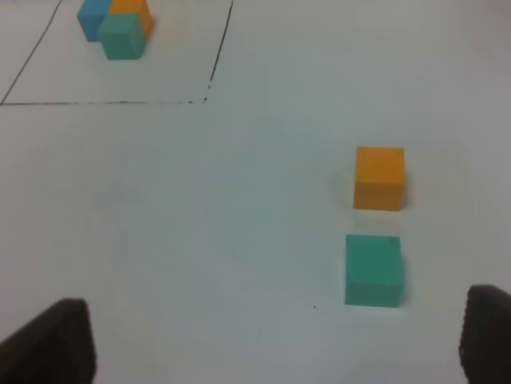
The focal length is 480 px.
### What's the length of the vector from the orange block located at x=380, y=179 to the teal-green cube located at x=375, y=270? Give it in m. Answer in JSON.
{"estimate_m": 0.09}

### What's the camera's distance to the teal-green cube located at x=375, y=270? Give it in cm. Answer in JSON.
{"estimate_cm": 36}

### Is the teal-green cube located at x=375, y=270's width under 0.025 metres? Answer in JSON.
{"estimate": false}

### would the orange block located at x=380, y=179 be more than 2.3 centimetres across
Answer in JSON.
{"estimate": true}

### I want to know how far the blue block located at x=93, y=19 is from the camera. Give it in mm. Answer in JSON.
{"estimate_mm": 610}

